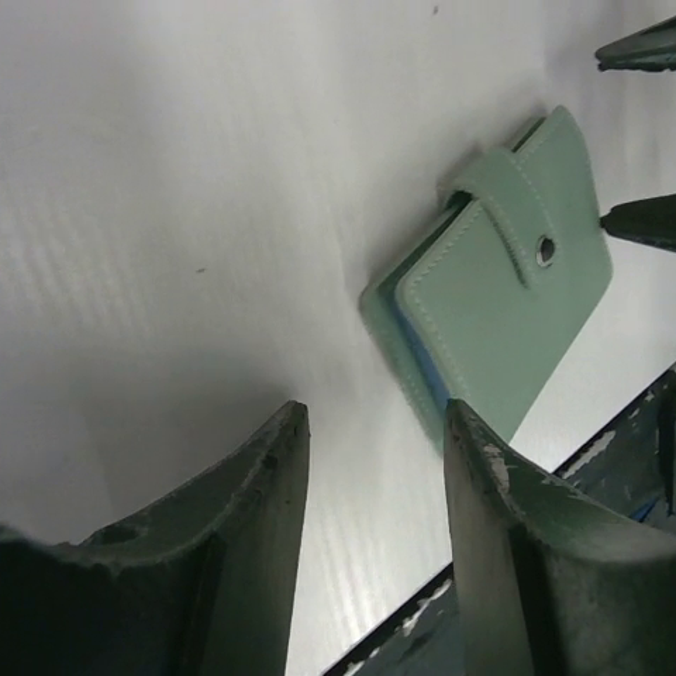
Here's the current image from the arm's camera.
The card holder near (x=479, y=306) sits 4.7 cm from the gripper's fingertips.
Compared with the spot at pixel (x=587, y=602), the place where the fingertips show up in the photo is higher.
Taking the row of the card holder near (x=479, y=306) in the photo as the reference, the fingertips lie below it.
